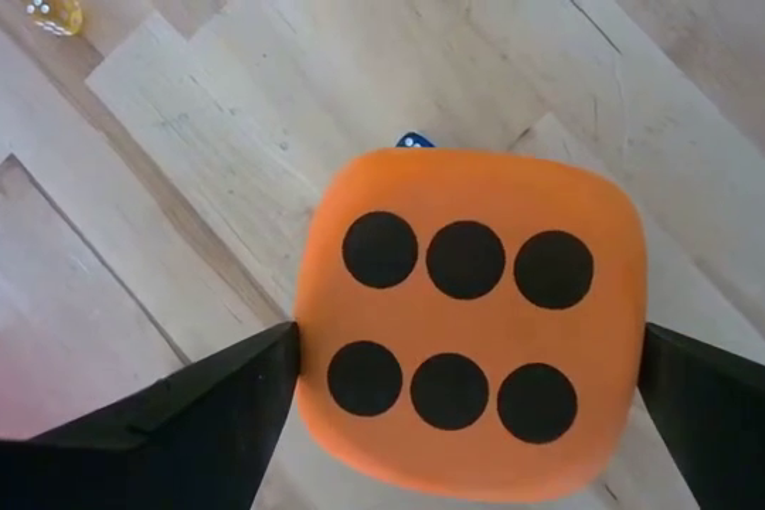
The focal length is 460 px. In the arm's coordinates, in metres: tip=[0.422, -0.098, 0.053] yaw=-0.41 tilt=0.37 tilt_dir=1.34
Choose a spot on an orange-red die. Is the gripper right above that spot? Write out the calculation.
Orange-red die: pixel (473, 333)
Going straight down, the gripper lands at: (468, 339)
Error right in the picture ≈ 0.001 m
Error up in the picture ≈ 0.004 m
Picture right, in the arm's axes = (cos(yaw), sin(yaw)) = (cos(-0.41), sin(-0.41)) = (0.917, -0.399)
Picture up, in the arm's axes = (-sin(yaw), cos(yaw)) = (0.399, 0.917)
Move = error right × picture right + error up × picture up = 0.001 × (0.917, -0.399) + 0.004 × (0.399, 0.917) = (0.003, 0.003) m
Goal = tip + move = (0.422, -0.098) + (0.003, 0.003) = (0.425, -0.095) m
Length of the move = √(0.003² + 0.003²) = 0.004 m
Lined up (within 0.02 m)? 0.004 < 0.02, so yes
